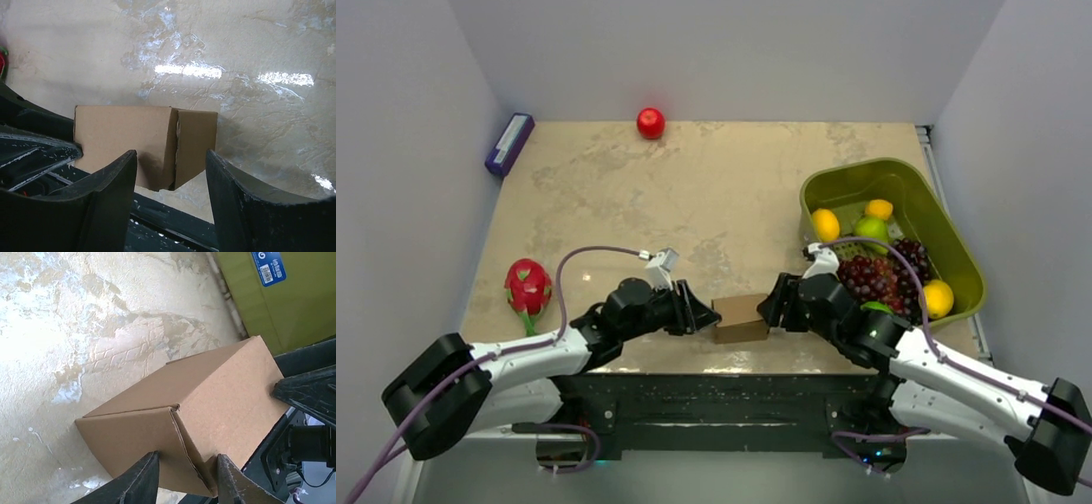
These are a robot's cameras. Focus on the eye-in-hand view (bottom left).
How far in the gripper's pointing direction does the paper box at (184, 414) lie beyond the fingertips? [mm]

8 millimeters

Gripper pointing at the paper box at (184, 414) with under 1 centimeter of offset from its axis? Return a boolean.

false

